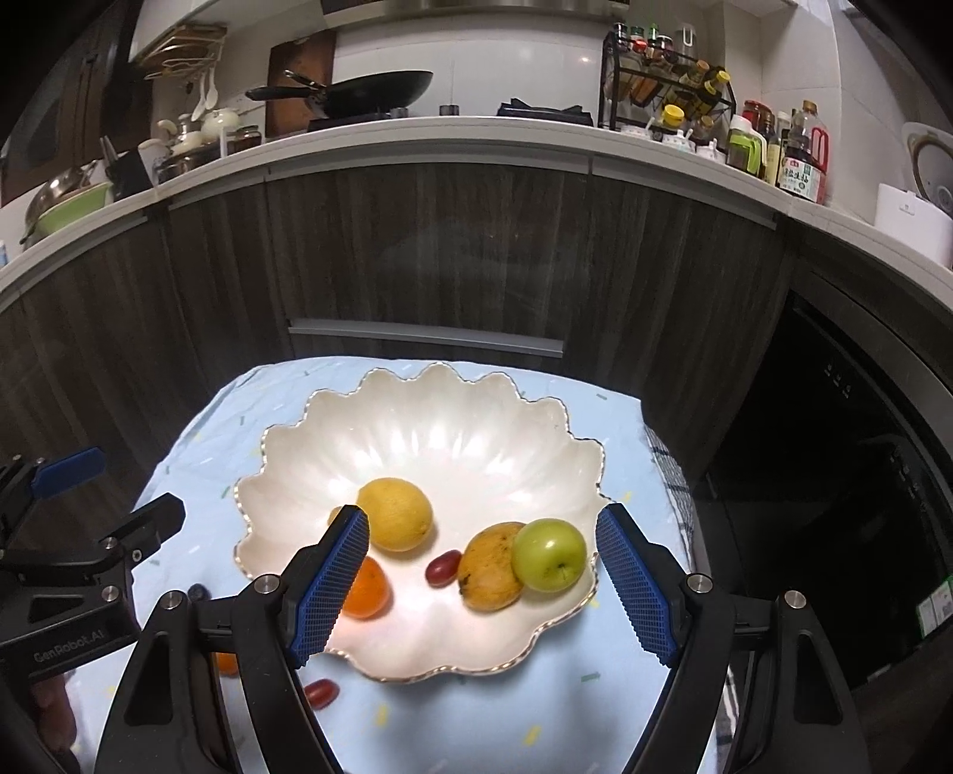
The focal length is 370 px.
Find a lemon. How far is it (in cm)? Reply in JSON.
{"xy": [398, 511], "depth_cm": 24.2}
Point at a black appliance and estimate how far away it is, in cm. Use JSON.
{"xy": [514, 108], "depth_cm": 55.3}
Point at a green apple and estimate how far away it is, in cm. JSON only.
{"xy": [551, 555], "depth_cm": 20.1}
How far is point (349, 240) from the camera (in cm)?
57.8
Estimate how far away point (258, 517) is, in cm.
22.9
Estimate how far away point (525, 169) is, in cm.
47.1
